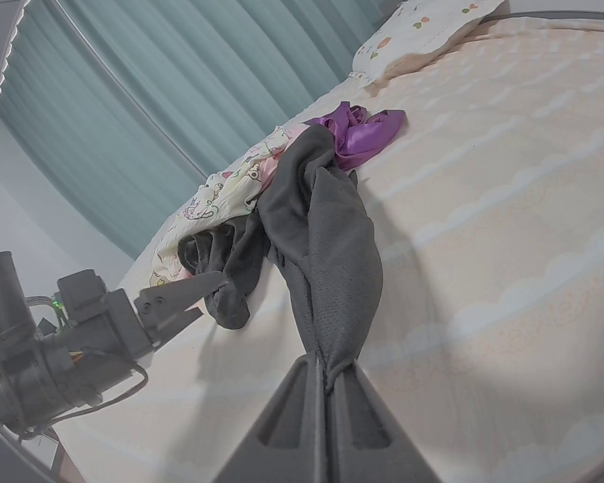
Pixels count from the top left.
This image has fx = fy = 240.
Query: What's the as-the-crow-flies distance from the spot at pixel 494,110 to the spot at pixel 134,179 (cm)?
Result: 240.2cm
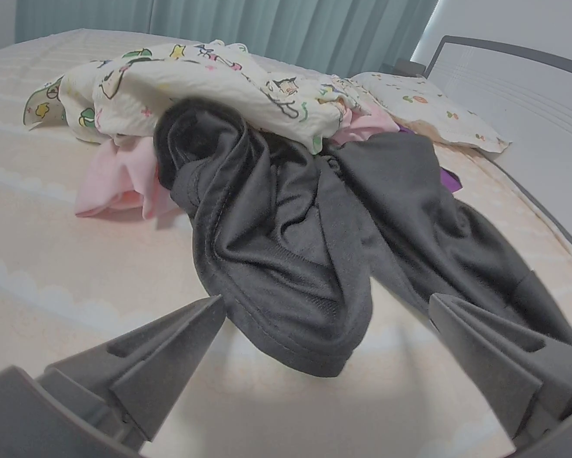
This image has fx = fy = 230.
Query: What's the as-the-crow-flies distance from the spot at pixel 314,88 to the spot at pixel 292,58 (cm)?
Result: 131.0cm
